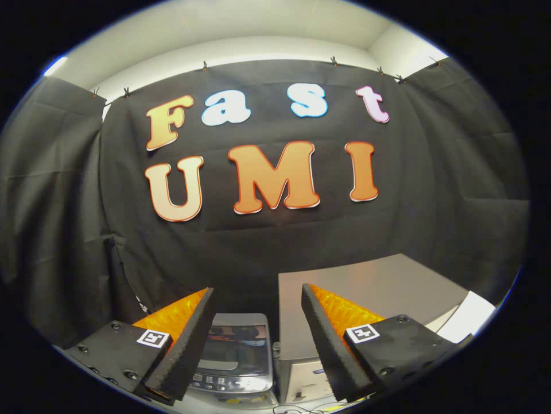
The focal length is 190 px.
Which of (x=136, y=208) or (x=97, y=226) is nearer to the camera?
(x=97, y=226)

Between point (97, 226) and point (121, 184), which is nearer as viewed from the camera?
point (97, 226)

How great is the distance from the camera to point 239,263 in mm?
836

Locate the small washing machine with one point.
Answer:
(235, 353)

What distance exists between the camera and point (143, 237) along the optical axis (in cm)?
82.3

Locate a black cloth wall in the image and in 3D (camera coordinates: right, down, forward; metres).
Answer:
[258, 241], at (-0.075, 0.179, 0.828)

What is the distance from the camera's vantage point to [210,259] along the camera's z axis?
833 millimetres

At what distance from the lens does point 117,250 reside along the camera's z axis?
27.56 inches

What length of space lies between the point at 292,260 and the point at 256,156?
1.839ft

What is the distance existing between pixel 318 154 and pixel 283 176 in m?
0.199

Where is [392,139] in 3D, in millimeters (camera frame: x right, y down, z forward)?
(639, -419, 811)

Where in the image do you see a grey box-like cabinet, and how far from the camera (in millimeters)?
(384, 284), 343 millimeters

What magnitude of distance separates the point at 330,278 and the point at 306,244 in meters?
0.405

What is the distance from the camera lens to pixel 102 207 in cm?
67.5

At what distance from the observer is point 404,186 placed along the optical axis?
0.826 metres

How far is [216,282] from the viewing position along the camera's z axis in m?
0.845

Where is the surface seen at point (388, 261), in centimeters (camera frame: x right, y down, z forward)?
(33.9, 17.6, 46.0)

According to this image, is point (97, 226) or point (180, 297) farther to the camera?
point (180, 297)

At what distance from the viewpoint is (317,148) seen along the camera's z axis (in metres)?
0.807

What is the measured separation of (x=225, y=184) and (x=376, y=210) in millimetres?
732
